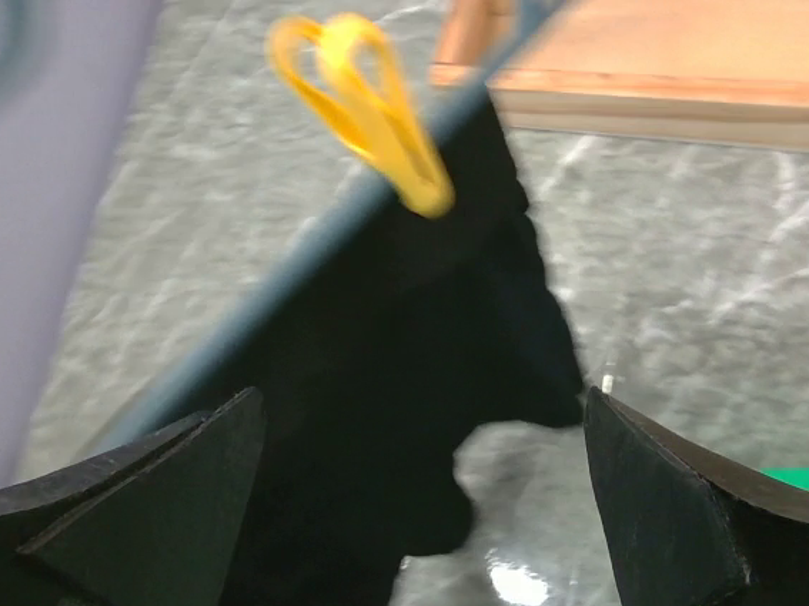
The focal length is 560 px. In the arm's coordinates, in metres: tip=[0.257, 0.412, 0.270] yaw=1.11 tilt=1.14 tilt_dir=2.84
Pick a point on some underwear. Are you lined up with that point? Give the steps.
Underwear: pixel (388, 371)
Where the gripper would land if lowered straight down: (558, 449)
Offset right in the image ~ -0.030 m
Offset up in the image ~ 0.020 m
Image right, in the arm's axes = (cos(yaw), sin(yaw)) = (cos(1.11), sin(1.11)) = (0.445, 0.896)
Image up, in the arm's axes = (-sin(yaw), cos(yaw)) = (-0.896, 0.445)
Move = offset right * image right + offset up * image up = -0.030 * (0.445, 0.896) + 0.020 * (-0.896, 0.445) = (-0.031, -0.018) m
New position = tip + move = (0.257, 0.412) + (-0.031, -0.018) = (0.226, 0.394) m
Distance to move = sqrt((-0.031)**2 + (-0.018)**2) = 0.036 m
Lined up (within 0.02 m)? 0.036 >= 0.02, so no
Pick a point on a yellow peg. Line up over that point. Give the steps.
Yellow peg: pixel (365, 107)
Where the gripper would land if lowered straight down: (558, 449)
Offset right in the image ~ 0.001 m
Offset up in the image ~ 0.065 m
Image right, in the arm's axes = (cos(yaw), sin(yaw)) = (cos(1.11), sin(1.11)) = (0.445, 0.896)
Image up, in the arm's axes = (-sin(yaw), cos(yaw)) = (-0.896, 0.445)
Move = offset right * image right + offset up * image up = 0.001 * (0.445, 0.896) + 0.065 * (-0.896, 0.445) = (-0.058, 0.030) m
New position = tip + move = (0.257, 0.412) + (-0.058, 0.030) = (0.199, 0.442) m
Distance to move = sqrt((-0.058)**2 + 0.030**2) = 0.065 m
Lined up already (within 0.02 m)? 0.065 >= 0.02, so no
